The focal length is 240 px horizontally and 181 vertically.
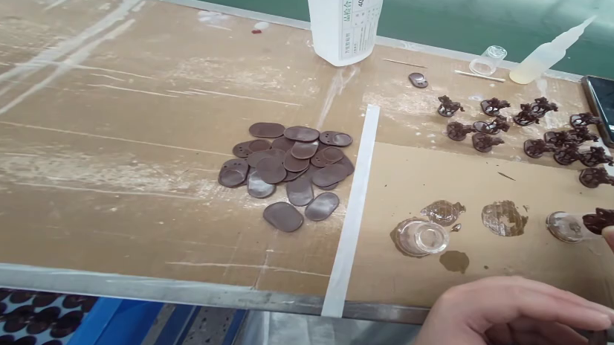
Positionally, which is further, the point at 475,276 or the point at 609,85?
the point at 609,85

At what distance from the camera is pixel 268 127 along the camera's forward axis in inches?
10.37

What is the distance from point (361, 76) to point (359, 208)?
219 millimetres

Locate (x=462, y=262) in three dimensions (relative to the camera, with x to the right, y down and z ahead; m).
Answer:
(0.132, 0.105, 0.187)

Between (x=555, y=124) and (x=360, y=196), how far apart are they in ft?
0.964

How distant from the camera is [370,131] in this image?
0.823 feet

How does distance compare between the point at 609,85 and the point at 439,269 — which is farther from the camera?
the point at 609,85

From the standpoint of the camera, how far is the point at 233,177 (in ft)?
0.796

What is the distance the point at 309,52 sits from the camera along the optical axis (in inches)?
12.05

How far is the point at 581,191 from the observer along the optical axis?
0.620ft

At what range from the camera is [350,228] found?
0.214 meters

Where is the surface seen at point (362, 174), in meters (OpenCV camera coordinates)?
(0.054, 0.003, 0.230)

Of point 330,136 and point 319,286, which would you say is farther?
point 330,136

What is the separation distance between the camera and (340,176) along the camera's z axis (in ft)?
0.762

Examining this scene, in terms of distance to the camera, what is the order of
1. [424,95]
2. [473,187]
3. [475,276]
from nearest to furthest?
[475,276] → [473,187] → [424,95]

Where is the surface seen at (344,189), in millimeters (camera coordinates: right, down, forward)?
(36, 22, 229)

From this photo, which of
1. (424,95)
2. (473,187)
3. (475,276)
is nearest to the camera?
(475,276)

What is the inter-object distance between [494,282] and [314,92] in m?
0.288

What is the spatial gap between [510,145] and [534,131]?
5.2cm

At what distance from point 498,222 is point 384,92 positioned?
0.762ft

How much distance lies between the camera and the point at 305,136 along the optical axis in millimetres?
249

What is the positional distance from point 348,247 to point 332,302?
0.050m

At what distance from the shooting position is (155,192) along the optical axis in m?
0.252
